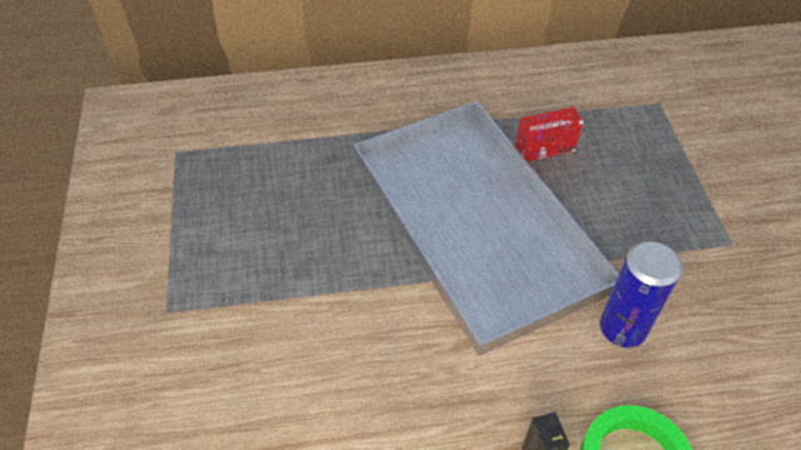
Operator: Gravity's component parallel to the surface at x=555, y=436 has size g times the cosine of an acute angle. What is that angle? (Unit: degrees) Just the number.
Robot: 90
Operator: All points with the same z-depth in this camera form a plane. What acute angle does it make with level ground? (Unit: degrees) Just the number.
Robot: 38
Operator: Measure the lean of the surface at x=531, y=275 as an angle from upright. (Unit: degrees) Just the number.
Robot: 90
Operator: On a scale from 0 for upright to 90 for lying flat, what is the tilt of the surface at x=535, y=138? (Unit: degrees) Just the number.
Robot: 1
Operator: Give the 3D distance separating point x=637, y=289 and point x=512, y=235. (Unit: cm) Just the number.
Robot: 21
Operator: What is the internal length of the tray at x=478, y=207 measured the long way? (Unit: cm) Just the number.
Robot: 33
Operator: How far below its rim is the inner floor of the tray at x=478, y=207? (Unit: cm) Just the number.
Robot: 2
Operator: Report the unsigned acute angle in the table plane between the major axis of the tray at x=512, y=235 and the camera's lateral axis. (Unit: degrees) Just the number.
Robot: 64
